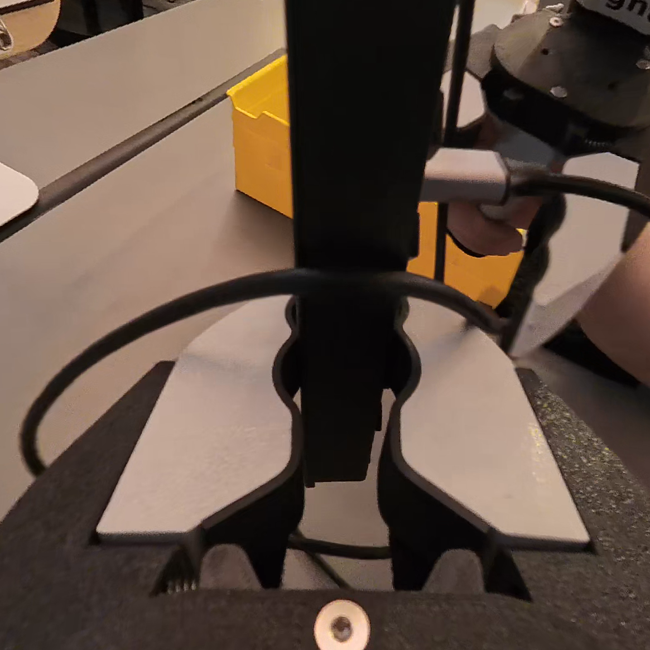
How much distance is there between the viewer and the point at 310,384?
0.348ft

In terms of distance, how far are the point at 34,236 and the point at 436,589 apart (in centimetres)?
41.5

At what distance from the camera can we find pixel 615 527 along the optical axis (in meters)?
0.06

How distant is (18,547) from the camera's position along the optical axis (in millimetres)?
63

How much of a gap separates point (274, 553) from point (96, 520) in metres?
0.23

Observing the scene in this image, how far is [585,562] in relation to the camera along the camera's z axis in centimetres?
5.9

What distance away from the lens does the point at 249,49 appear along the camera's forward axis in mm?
637

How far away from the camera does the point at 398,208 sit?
0.08 metres

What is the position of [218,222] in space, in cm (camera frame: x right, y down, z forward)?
(-9.9, -9.8, 43.1)

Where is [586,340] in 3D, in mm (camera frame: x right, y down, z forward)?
(255, 15, 423)

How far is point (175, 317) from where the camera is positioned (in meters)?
0.10

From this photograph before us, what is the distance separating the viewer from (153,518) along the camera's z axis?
6.6cm

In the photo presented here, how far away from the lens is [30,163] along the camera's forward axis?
16.43 inches

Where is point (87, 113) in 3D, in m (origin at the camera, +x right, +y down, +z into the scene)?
(-0.244, -0.220, 0.474)
